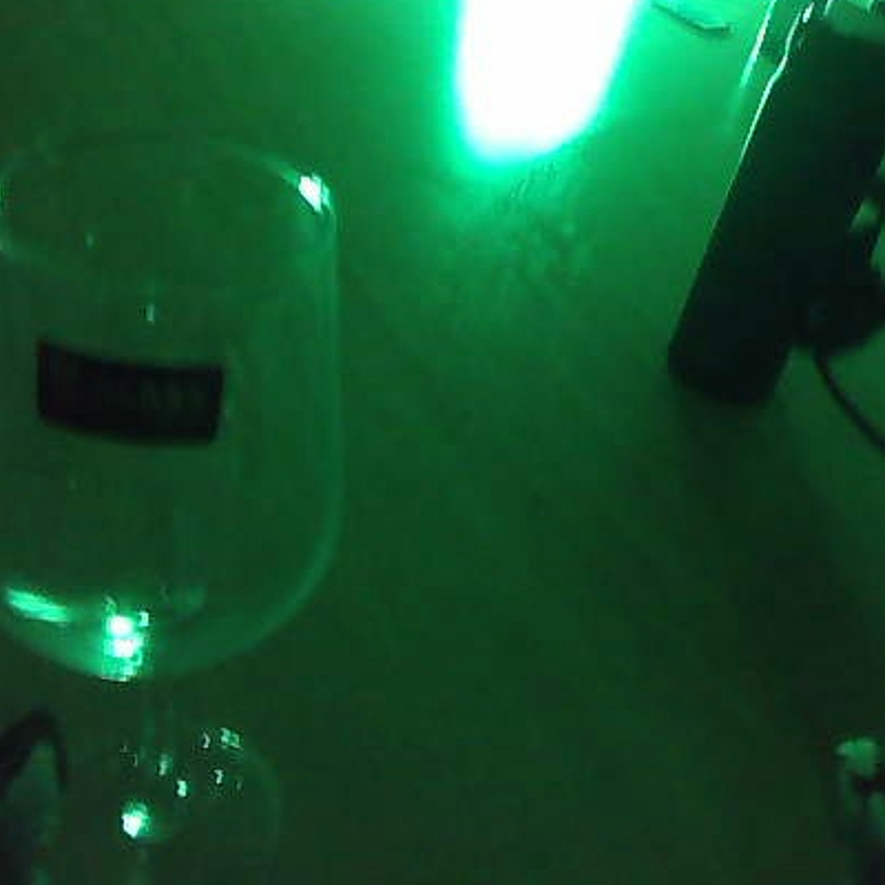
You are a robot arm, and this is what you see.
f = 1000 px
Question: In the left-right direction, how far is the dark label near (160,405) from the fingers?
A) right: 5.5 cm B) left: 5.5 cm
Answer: B

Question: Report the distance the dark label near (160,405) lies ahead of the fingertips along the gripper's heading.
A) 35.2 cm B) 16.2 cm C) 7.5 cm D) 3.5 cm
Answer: C

